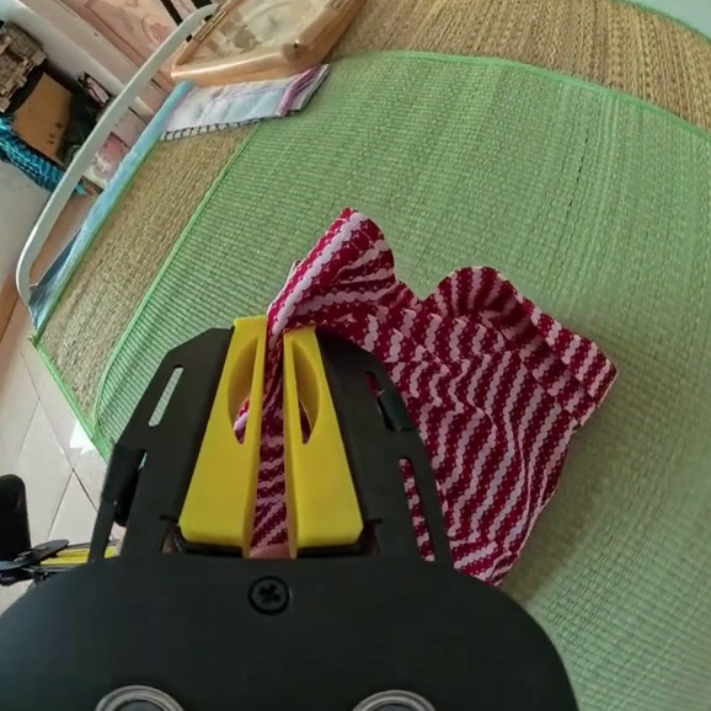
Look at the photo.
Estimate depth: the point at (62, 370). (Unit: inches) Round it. 22 in
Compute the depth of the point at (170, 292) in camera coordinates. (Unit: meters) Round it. 0.51 m
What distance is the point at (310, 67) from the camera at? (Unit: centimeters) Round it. 52 cm
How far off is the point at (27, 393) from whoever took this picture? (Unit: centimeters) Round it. 171 cm
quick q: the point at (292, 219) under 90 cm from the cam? Yes
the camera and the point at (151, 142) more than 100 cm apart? No
